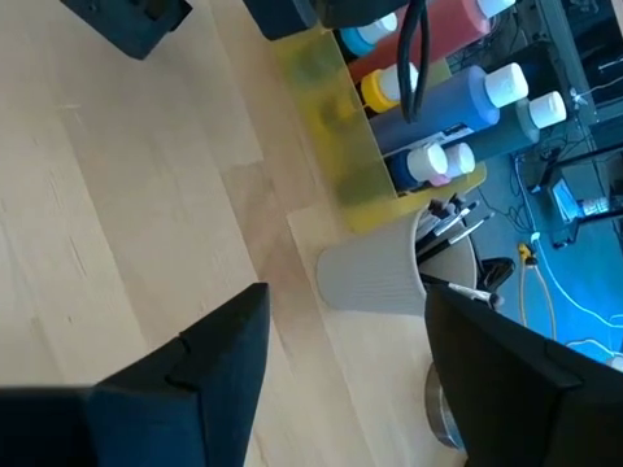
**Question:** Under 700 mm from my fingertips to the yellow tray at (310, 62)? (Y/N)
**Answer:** Y

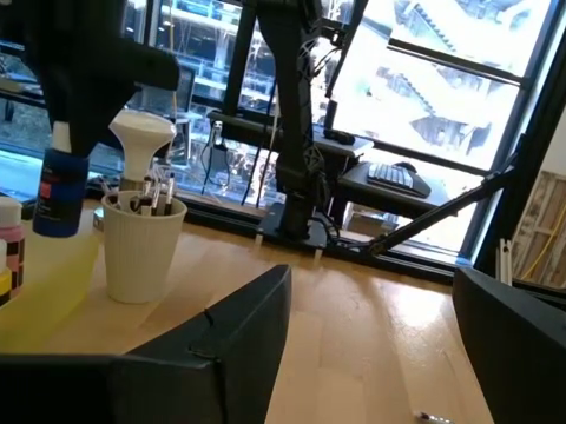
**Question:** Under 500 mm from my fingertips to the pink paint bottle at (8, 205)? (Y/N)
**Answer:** Y

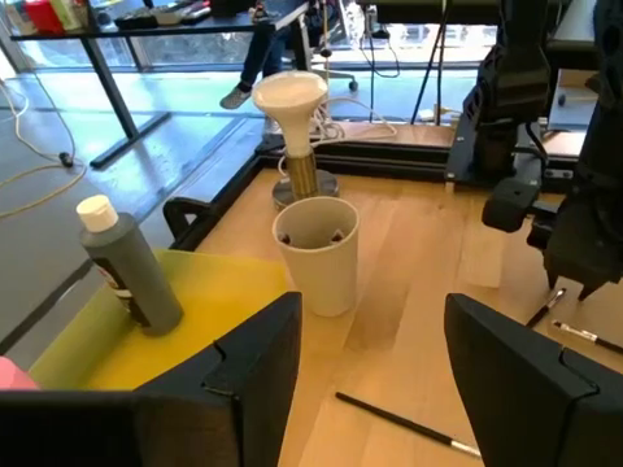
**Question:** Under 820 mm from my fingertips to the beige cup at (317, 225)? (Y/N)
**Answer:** Y

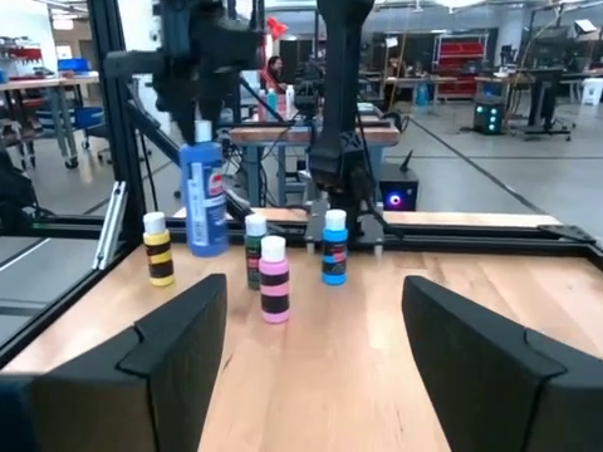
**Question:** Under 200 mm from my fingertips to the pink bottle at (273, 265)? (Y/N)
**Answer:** N

